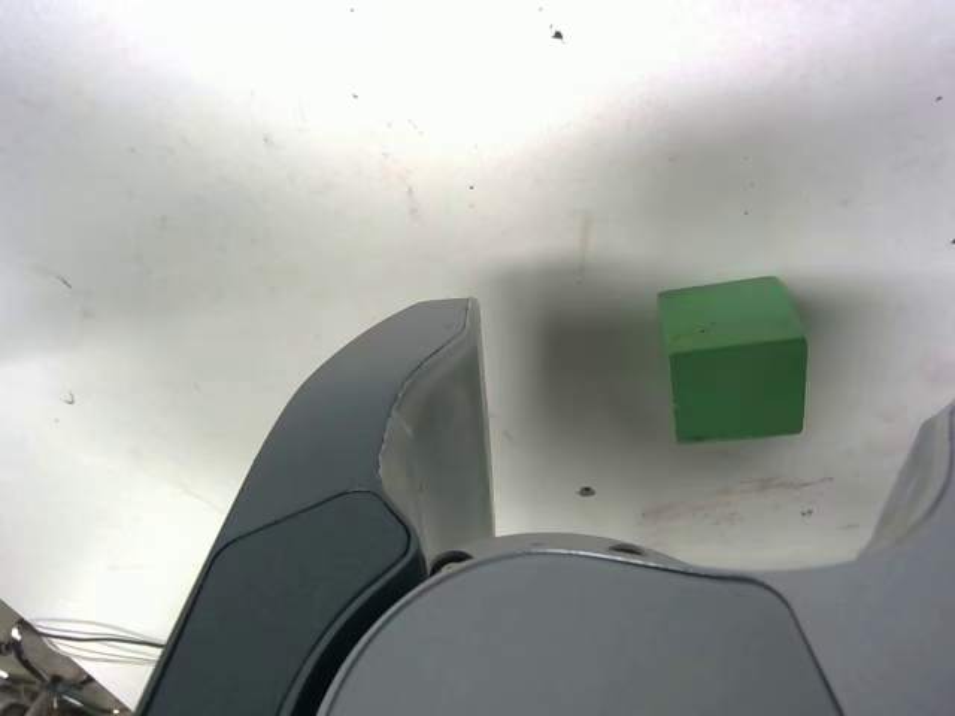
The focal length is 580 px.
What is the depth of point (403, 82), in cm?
18.5
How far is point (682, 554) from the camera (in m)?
0.29
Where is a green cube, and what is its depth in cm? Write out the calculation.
Pixel: (734, 336)
Edge pixels: (727, 282), (747, 437)
Size in pixels = sqrt((747 - 727)^2 + (437 - 282)^2) = 156 px
True size ≈ 5.4 cm
Depth = focal length * true size / size in pixels = 580 * 5.4 / 156 = 20.1 cm
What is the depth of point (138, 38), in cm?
19.0
